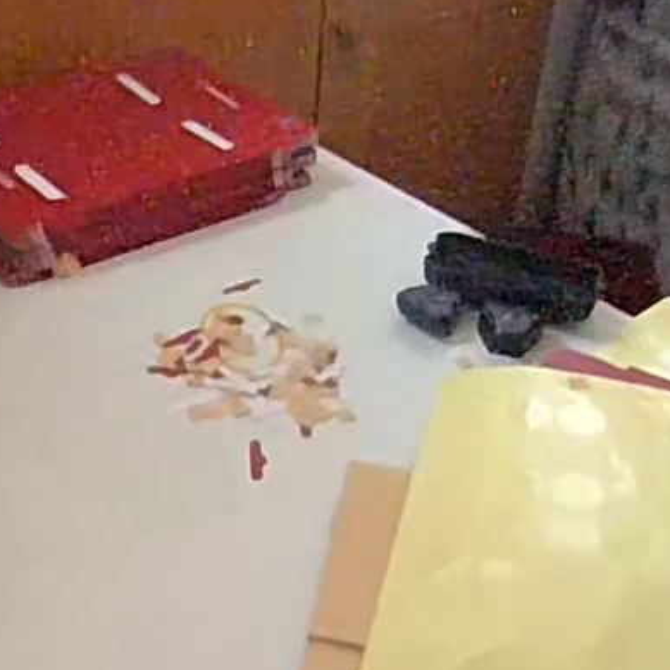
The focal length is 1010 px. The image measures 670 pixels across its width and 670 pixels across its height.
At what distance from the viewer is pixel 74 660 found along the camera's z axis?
413 millimetres

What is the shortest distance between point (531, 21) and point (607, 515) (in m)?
1.096

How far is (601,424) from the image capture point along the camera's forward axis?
21.49 inches

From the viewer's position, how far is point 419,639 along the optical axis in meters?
0.437

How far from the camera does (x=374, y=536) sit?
1.575 ft

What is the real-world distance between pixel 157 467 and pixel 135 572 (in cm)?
7.1

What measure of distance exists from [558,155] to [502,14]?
0.733 ft

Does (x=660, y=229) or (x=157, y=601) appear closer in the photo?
(x=157, y=601)

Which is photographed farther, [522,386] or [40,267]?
[40,267]

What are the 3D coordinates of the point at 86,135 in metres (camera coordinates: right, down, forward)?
(-0.181, -0.146, 0.731)

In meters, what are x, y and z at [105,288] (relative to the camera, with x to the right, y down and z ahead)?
(-0.146, -0.030, 0.640)

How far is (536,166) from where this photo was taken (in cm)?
153.4

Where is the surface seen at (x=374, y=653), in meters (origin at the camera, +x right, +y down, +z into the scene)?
(0.017, 0.135, 0.427)

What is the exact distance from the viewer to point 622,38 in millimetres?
1372

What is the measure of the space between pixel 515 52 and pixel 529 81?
0.047 metres

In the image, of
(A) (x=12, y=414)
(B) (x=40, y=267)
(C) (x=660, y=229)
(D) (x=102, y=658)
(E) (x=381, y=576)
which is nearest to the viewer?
(D) (x=102, y=658)

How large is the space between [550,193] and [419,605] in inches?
46.33

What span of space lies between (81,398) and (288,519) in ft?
0.464

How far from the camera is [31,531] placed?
1.540 ft

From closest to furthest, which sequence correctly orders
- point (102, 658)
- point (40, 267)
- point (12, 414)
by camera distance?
1. point (102, 658)
2. point (12, 414)
3. point (40, 267)

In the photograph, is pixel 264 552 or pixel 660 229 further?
pixel 660 229

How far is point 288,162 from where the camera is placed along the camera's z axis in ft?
2.471

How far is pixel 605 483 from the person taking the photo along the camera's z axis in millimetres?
514
